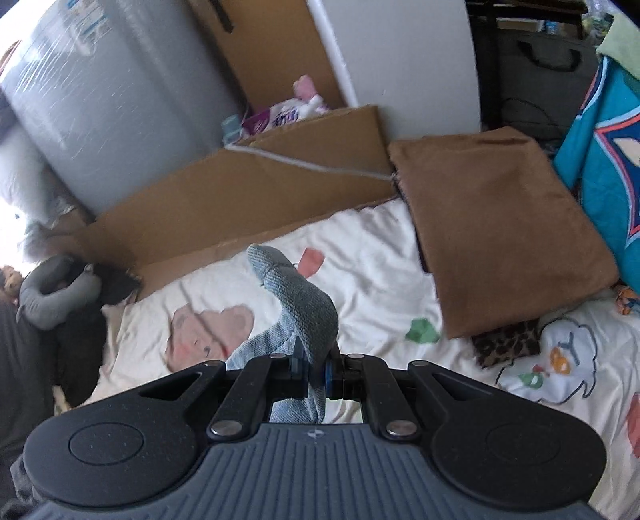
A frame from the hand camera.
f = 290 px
depth from camera for the brown cushion seen at (x=500, y=224)
32.9 cm
depth from camera for the sheet seen at (x=380, y=272)
47.6 cm
depth from camera for the cuff seen at (x=296, y=300)
10.0 cm
depth from camera for the spot at (x=141, y=305)
64.2 cm
depth from camera for the spot at (x=486, y=235)
33.0 cm
